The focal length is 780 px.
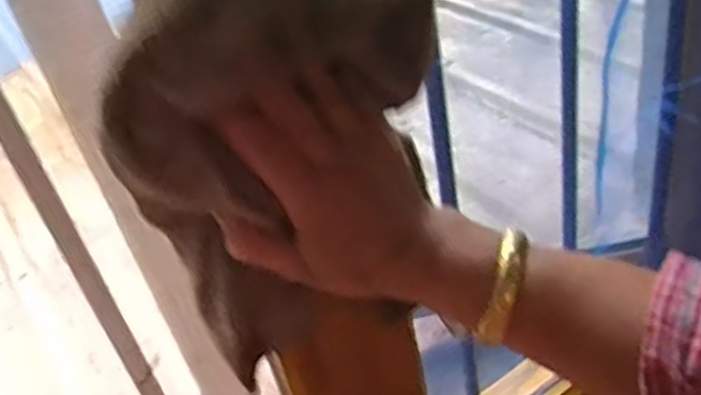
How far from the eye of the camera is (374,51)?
0.35m

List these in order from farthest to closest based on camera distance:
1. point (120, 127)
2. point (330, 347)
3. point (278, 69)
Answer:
point (330, 347), point (278, 69), point (120, 127)

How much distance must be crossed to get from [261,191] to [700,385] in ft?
0.73

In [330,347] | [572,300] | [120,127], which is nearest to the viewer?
[120,127]

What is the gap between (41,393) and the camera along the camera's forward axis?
1038 millimetres

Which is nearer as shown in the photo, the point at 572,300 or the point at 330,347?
the point at 572,300

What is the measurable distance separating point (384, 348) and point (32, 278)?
0.84m

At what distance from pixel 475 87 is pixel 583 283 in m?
1.02

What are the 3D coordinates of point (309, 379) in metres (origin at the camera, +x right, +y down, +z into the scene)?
(-0.025, 0.115, 0.496)

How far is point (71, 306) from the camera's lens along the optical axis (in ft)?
3.70

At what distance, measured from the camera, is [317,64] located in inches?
13.82

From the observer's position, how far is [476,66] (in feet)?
4.72

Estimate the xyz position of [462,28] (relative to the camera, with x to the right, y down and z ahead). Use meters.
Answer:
(0.229, -0.344, 1.569)

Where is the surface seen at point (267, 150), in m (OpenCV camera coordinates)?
(-0.036, -0.021, 0.349)

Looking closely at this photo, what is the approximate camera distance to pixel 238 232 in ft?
1.23

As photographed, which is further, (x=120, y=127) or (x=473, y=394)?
(x=473, y=394)

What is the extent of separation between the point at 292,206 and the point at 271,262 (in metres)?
0.04

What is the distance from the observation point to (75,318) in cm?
111.3

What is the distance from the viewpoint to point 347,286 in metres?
0.39

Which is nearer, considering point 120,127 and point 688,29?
point 120,127

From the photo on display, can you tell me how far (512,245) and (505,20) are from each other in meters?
1.26

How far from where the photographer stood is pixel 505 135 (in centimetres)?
125.2

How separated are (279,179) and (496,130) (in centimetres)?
95.4
